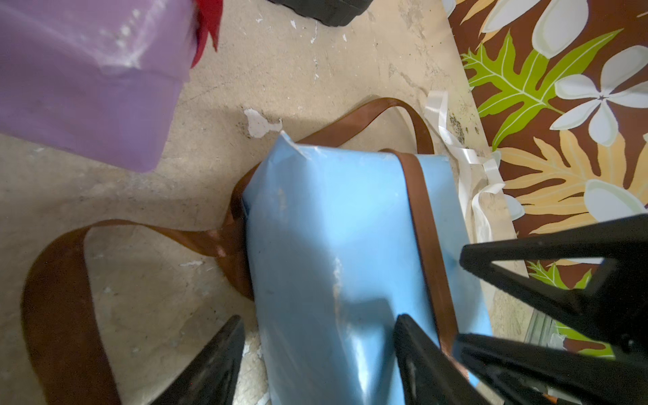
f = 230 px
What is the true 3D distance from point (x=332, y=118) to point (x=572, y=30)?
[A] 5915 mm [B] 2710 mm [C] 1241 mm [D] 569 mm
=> [D] 569 mm
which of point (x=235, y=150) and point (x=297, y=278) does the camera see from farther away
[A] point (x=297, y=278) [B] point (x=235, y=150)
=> [B] point (x=235, y=150)
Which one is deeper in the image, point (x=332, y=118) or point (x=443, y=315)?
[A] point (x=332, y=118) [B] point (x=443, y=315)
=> [A] point (x=332, y=118)
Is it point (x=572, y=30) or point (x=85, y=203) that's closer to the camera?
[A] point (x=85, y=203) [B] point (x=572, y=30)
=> [A] point (x=85, y=203)
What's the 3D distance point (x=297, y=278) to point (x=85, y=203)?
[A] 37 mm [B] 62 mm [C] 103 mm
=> [C] 103 mm
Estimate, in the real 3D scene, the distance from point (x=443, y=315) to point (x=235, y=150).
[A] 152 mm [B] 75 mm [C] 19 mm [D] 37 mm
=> [A] 152 mm
